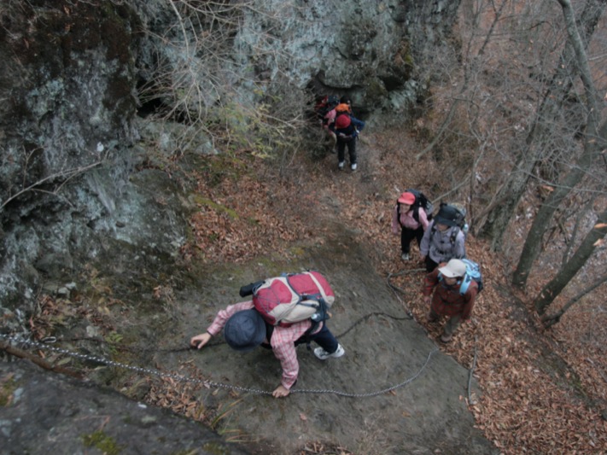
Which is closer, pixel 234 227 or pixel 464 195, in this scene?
pixel 234 227

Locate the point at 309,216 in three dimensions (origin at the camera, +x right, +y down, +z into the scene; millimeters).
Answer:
(142, -272, 9710)

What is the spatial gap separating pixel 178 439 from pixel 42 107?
423cm

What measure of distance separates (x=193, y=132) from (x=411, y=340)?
614 cm

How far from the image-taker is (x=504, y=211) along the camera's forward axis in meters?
12.4

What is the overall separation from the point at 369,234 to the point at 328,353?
202 inches

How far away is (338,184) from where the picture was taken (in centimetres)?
1249

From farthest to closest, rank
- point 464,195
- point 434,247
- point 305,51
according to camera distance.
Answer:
point 464,195 > point 305,51 > point 434,247

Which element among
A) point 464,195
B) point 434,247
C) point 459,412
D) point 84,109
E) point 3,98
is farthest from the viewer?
point 464,195

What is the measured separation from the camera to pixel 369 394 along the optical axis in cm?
567

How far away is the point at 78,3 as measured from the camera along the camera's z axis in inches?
206

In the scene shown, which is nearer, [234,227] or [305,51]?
[234,227]

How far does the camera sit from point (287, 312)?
4.22 m

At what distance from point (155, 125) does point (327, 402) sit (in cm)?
639

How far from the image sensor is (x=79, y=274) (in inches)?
198

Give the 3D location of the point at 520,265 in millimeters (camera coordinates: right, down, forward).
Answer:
(6046, 1048, 11219)

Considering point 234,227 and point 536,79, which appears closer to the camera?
point 234,227

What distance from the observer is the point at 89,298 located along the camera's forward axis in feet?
16.1

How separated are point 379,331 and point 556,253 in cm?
1428

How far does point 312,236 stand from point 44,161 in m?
5.44

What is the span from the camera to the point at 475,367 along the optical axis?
747 centimetres

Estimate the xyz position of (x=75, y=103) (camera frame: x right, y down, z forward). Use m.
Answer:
(-3.03, -1.64, 5.18)

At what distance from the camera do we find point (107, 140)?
578cm
